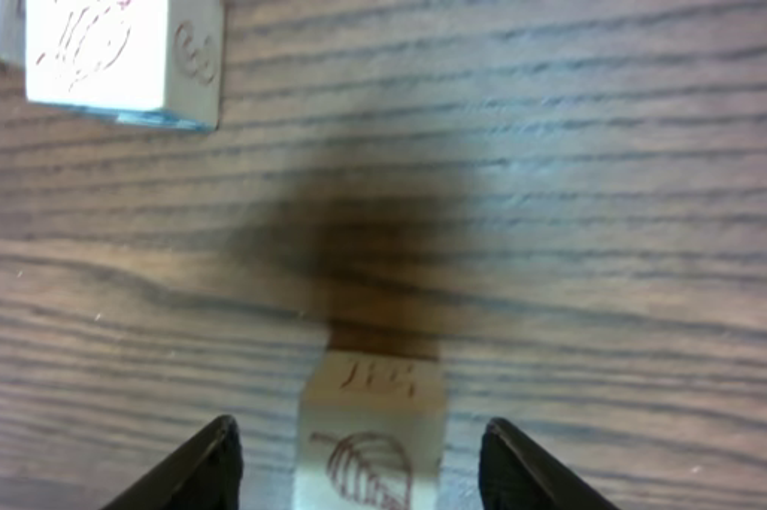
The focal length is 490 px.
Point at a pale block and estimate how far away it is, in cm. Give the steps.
Location: (370, 439)
Endpoints: (299, 435), (442, 451)
Span in pixels = sqrt((442 - 299)^2 + (451 - 435)^2) = 144 px
True span: about 2.9 cm
Depth = focal length * true span / span in pixels = 490 * 2.9 / 144 = 9.9 cm
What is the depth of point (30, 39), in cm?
9.5
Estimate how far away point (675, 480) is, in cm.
12.2
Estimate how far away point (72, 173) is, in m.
0.13
